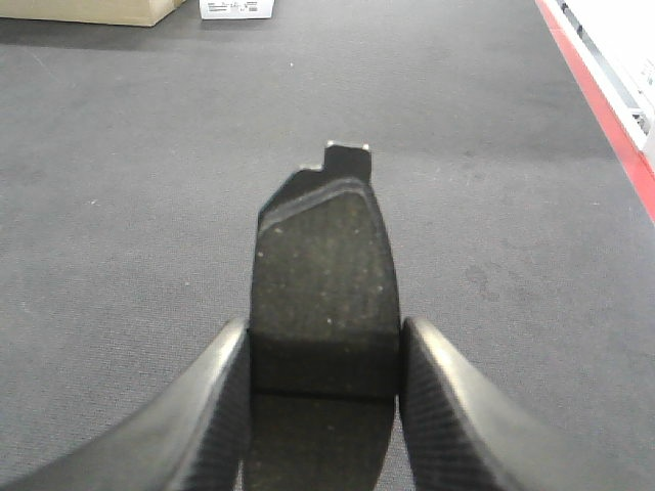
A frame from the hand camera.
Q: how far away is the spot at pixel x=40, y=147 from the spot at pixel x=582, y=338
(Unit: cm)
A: 66
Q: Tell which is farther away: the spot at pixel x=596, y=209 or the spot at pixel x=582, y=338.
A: spot at pixel x=596, y=209
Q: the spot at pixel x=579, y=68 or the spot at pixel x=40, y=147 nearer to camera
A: spot at pixel x=40, y=147
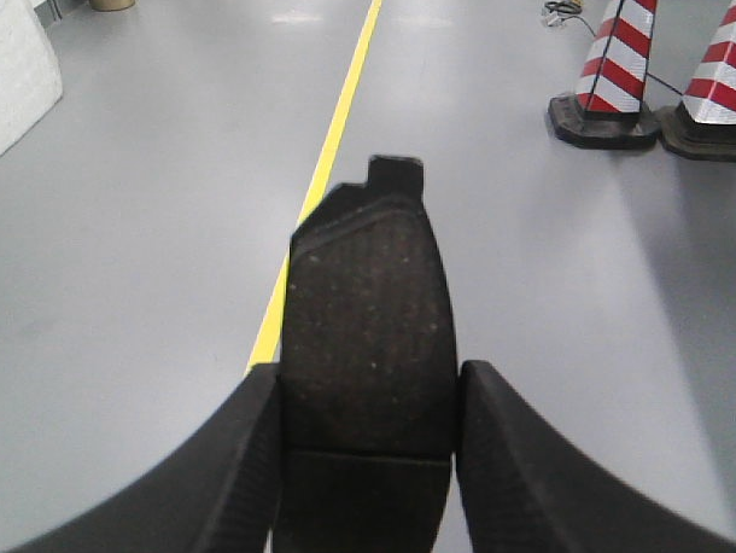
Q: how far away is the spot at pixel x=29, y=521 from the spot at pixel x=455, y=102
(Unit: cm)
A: 202
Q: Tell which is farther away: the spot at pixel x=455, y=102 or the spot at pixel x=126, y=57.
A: spot at pixel x=126, y=57
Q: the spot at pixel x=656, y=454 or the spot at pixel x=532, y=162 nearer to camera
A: spot at pixel x=656, y=454
